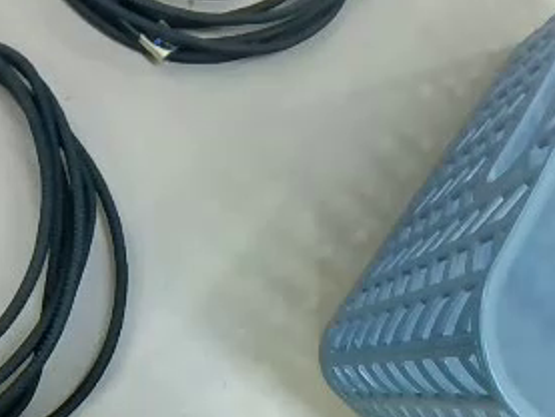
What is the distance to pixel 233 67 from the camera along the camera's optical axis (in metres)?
0.28

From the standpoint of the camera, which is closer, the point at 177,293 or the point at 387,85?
the point at 177,293

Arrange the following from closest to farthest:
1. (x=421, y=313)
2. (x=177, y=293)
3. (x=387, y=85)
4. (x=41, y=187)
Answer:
(x=421, y=313) → (x=41, y=187) → (x=177, y=293) → (x=387, y=85)

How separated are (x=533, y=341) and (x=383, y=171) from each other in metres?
0.10

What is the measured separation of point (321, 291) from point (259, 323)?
2.8 cm

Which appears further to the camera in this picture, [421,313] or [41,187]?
[41,187]

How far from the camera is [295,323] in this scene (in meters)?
0.27

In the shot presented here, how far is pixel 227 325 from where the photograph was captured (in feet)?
0.85

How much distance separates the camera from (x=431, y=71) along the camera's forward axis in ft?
1.03

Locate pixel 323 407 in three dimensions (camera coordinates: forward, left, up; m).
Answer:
(0.264, -0.018, -0.074)

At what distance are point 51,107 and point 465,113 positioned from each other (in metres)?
0.18

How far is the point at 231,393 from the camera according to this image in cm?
25.4

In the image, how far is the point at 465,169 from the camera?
0.25 metres

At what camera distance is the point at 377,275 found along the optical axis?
0.840ft

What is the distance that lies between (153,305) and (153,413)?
3.8cm

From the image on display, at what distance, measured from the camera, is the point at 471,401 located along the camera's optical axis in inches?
6.51

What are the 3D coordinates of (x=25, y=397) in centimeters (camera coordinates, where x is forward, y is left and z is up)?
(22.5, 8.4, -6.3)

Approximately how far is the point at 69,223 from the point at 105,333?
1.60 inches

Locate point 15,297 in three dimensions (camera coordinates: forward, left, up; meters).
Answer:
(0.220, 0.084, -0.028)

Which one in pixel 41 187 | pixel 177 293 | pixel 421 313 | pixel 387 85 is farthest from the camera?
pixel 387 85

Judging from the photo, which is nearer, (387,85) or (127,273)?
(127,273)

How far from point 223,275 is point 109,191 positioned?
52 millimetres

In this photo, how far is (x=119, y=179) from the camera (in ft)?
0.85
